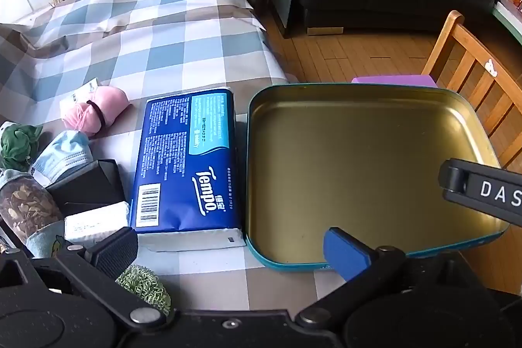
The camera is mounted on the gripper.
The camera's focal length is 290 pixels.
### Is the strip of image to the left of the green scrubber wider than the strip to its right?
no

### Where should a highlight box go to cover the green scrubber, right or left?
left

